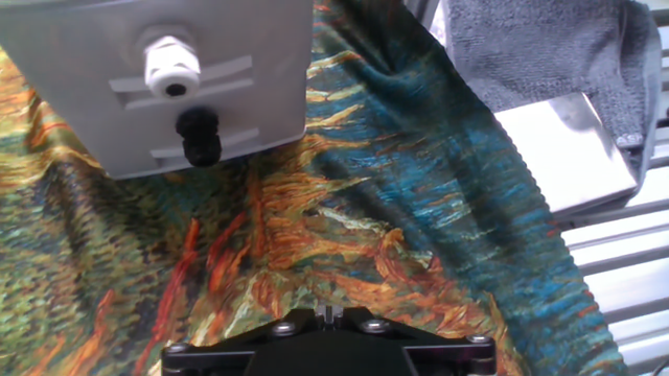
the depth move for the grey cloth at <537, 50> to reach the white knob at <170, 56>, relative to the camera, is closer
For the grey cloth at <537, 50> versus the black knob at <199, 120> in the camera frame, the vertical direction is up.
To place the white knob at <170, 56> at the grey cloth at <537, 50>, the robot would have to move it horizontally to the right in the image.
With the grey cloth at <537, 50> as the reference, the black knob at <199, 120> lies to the left in the picture.
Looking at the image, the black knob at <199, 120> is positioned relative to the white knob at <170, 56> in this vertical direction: down.
